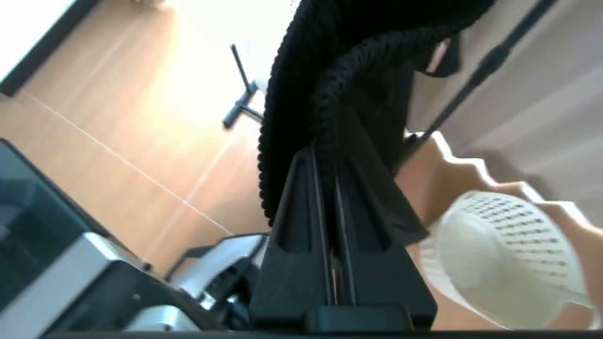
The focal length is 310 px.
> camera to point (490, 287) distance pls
1.16 m.
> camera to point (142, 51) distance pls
1.57 m.
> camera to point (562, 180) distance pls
1.09 m.
